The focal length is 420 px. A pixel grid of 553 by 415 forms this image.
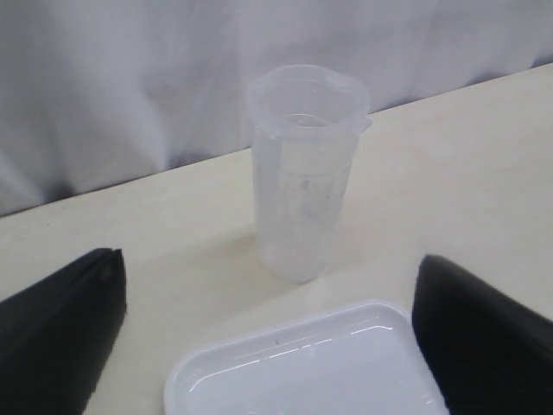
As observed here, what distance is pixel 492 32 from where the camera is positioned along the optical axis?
60.0 centimetres

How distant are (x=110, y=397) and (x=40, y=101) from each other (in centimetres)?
24.4

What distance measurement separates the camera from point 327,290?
365 millimetres

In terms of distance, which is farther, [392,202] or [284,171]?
[392,202]

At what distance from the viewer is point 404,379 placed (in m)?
0.308

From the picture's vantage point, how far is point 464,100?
61.4 cm

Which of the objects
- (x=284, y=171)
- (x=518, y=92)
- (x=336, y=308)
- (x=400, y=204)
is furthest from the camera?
(x=518, y=92)

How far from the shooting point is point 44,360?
7.0 centimetres

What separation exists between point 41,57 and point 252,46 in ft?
0.630

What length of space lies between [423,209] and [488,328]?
1.259 ft

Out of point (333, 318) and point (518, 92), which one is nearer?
point (333, 318)

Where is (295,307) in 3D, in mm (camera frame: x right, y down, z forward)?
(17, 98, 352)

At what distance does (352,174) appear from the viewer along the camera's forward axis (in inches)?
19.09

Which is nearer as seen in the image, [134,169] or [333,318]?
[333,318]

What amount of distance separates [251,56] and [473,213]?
0.281m

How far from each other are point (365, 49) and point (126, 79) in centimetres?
28.0

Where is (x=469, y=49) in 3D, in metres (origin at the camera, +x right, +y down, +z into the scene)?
(0.272, -0.193, 0.600)

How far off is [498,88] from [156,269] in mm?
557

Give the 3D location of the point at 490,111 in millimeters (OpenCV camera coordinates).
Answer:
(297, -106, 593)

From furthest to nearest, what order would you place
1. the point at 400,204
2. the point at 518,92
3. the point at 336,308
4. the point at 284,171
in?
the point at 518,92 > the point at 400,204 > the point at 336,308 > the point at 284,171

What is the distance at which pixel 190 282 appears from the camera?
36.8cm

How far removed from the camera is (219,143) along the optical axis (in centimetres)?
49.1

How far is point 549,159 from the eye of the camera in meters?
0.511
